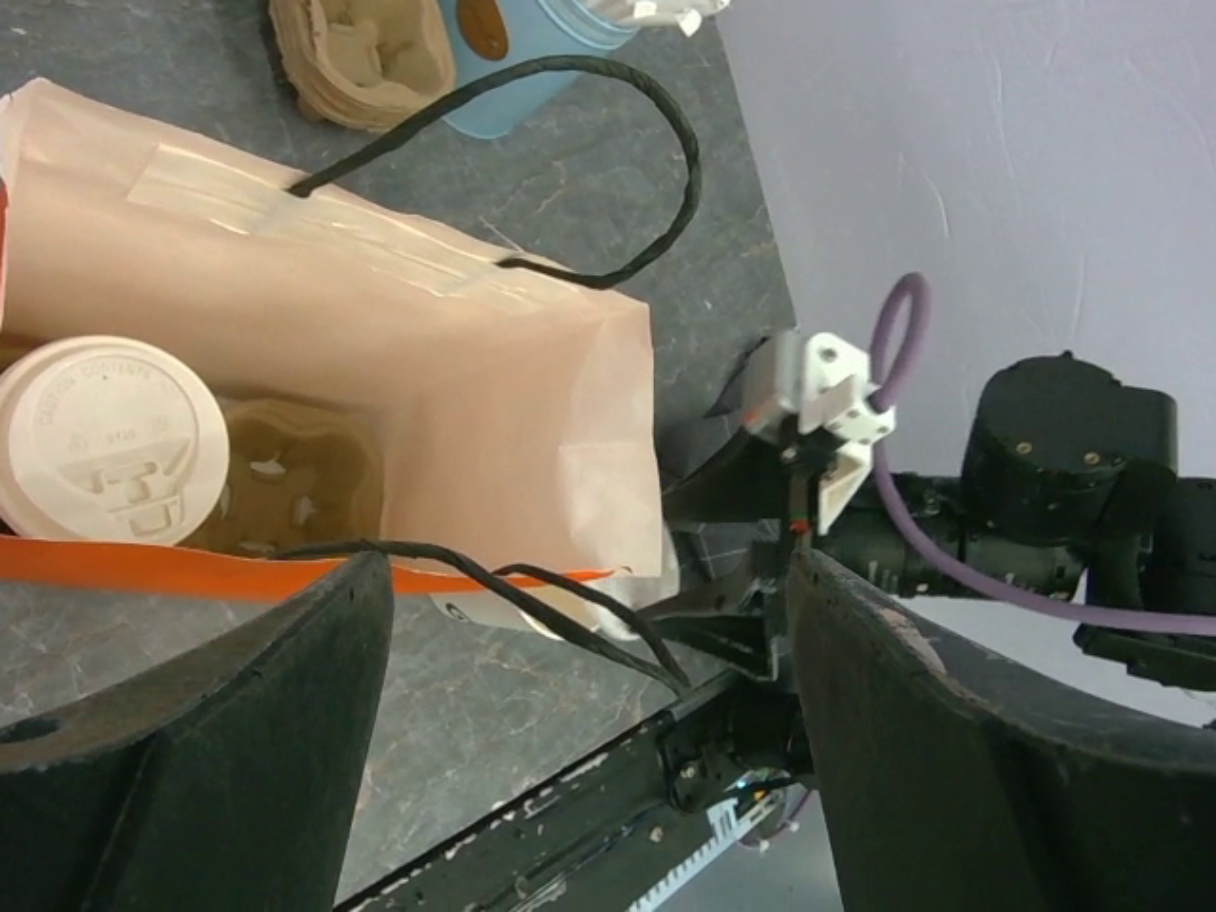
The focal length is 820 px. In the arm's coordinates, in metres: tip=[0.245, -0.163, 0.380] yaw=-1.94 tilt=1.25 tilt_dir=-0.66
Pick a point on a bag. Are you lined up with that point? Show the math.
Bag: pixel (323, 299)
Going straight down, the gripper lands at: (121, 637)
Error right in the picture ~ 0.019 m
Error up in the picture ~ 0.128 m
Picture right, in the arm's axes = (cos(yaw), sin(yaw)) = (cos(-1.94), sin(-1.94)) = (-0.361, -0.933)
Picture up, in the arm's axes = (-sin(yaw), cos(yaw)) = (0.933, -0.361)
Move = error right * picture right + error up * picture up = 0.019 * (-0.361, -0.933) + 0.128 * (0.933, -0.361) = (0.113, -0.064) m
Target = tip + move = (0.245, -0.163) + (0.113, -0.064) = (0.358, -0.227) m
Distance to move = sqrt(0.113**2 + (-0.064)**2) = 0.130 m
Lined up (within 0.02 m)? 0.130 >= 0.02, so no
